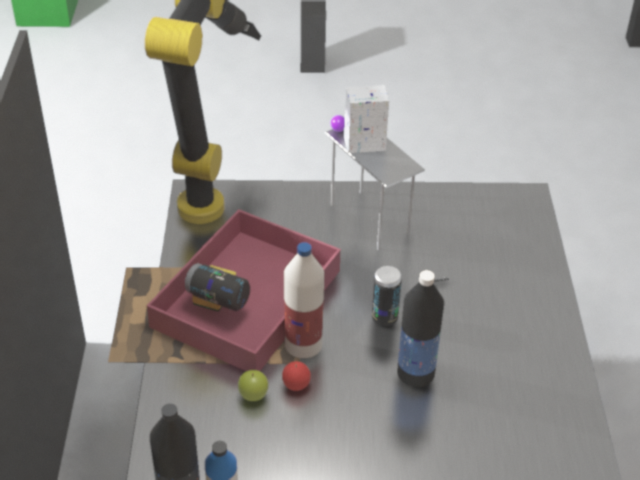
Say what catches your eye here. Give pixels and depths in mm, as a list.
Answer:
- box [366,118]: 2667 mm
- bottle [304,304]: 2414 mm

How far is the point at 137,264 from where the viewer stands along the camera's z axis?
375.1 centimetres

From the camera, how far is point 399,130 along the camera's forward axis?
4.346 metres

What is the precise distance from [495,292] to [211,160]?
30.95 inches

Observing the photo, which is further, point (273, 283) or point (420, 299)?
point (273, 283)

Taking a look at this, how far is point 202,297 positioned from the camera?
257.0cm

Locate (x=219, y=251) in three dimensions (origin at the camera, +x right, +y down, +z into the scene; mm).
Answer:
(-257, 29, 2781)

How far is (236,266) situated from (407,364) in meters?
0.557

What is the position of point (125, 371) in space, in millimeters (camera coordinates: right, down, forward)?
(-606, 410, 3394)

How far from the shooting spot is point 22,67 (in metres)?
2.668

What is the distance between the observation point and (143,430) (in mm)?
2376

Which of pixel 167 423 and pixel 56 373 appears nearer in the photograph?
pixel 167 423

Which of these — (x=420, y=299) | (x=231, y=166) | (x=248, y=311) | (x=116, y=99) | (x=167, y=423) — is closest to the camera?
(x=167, y=423)

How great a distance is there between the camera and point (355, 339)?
2.584 m

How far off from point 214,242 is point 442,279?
0.579m

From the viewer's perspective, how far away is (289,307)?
2.441 m

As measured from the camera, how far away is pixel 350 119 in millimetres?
2663

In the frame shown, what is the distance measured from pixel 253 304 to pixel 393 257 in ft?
1.293
